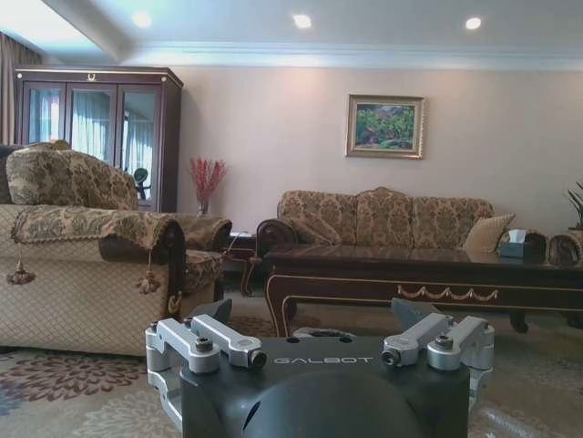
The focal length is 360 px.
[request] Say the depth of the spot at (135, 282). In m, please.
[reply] Maybe 1.503m.
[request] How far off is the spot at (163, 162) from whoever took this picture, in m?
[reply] It's roughly 3.429m from the lens.
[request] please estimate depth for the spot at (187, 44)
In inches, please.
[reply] 147.6in from the camera.
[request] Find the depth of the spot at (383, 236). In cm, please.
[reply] Roughly 335.3cm.
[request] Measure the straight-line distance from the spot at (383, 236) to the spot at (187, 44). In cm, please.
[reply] About 283.4cm, straight-line.
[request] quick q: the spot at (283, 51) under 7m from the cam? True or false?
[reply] True
